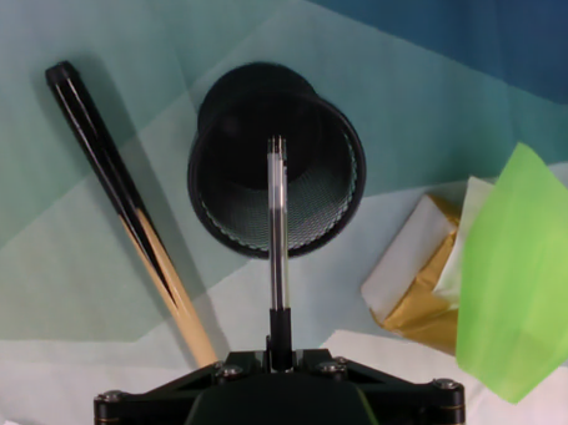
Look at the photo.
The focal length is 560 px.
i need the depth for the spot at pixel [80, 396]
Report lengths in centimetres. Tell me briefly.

The spot at pixel [80, 396] is at a depth of 43.5cm.

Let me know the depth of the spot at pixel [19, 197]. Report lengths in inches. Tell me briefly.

The spot at pixel [19, 197] is at a depth of 14.4in.

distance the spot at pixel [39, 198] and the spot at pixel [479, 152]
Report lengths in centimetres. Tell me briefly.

As the crow flies, the spot at pixel [39, 198] to the spot at pixel [479, 152] is 29.9cm.

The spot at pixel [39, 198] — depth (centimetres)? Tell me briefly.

The depth of the spot at pixel [39, 198] is 36.8cm.

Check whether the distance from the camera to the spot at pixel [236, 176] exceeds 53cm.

No.

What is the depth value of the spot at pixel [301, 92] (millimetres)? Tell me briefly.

From the viewpoint of this photo, the spot at pixel [301, 92] is 273mm away.

